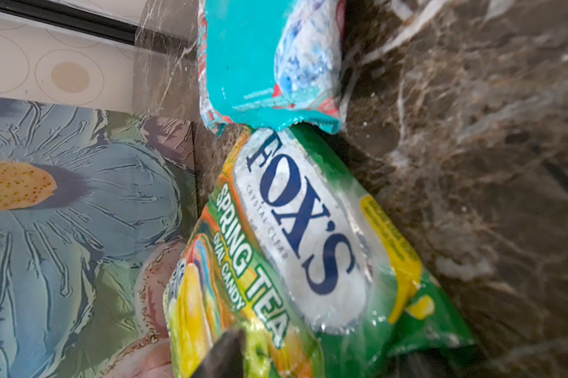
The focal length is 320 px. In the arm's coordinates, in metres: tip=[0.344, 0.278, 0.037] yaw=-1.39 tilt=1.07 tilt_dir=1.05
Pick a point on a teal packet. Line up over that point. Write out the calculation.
Teal packet: pixel (274, 5)
Where the gripper would land: (324, 343)
Offset right in the image ~ -0.009 m
Offset up in the image ~ 0.102 m
Image right, in the arm's axes = (cos(yaw), sin(yaw)) = (cos(-1.39), sin(-1.39)) = (0.180, -0.984)
Image up, in the arm's axes = (-sin(yaw), cos(yaw)) = (0.984, 0.180)
Move = offset right * image right + offset up * image up = -0.009 * (0.180, -0.984) + 0.102 * (0.984, 0.180) = (0.099, 0.027) m
Goal = tip + move = (0.344, 0.278) + (0.099, 0.027) = (0.443, 0.305) m
Length of the move = sqrt(0.099**2 + 0.027**2) = 0.103 m
Lined up before the move (within 0.02 m)? 0.103 >= 0.02, so no
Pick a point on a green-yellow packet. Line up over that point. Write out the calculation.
Green-yellow packet: pixel (309, 257)
Where the gripper would land: (324, 343)
Offset right in the image ~ -0.009 m
Offset up in the image ~ 0.023 m
Image right, in the arm's axes = (cos(yaw), sin(yaw)) = (cos(-1.39), sin(-1.39)) = (0.180, -0.984)
Image up, in the arm's axes = (-sin(yaw), cos(yaw)) = (0.984, 0.180)
Move = offset right * image right + offset up * image up = -0.009 * (0.180, -0.984) + 0.023 * (0.984, 0.180) = (0.021, 0.013) m
Goal = tip + move = (0.344, 0.278) + (0.021, 0.013) = (0.365, 0.291) m
Length of the move = sqrt(0.021**2 + 0.013**2) = 0.025 m
Lined up before the move (within 0.02 m)? 0.025 >= 0.02, so no
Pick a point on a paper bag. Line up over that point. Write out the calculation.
Paper bag: pixel (12, 227)
Where the gripper would land: (324, 343)
Offset right in the image ~ -0.153 m
Offset up in the image ~ 0.029 m
Image right, in the arm's axes = (cos(yaw), sin(yaw)) = (cos(-1.39), sin(-1.39)) = (0.180, -0.984)
Image up, in the arm's axes = (-sin(yaw), cos(yaw)) = (0.984, 0.180)
Move = offset right * image right + offset up * image up = -0.153 * (0.180, -0.984) + 0.029 * (0.984, 0.180) = (0.001, 0.156) m
Goal = tip + move = (0.344, 0.278) + (0.001, 0.156) = (0.345, 0.434) m
Length of the move = sqrt(0.001**2 + 0.156**2) = 0.156 m
Lined up before the move (within 0.02 m)? 0.156 >= 0.02, so no
